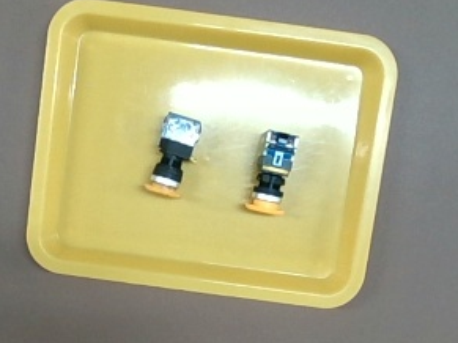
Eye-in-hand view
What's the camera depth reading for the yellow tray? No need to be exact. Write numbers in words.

Sixty centimetres

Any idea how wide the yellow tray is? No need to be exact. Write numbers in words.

Thirty-three centimetres

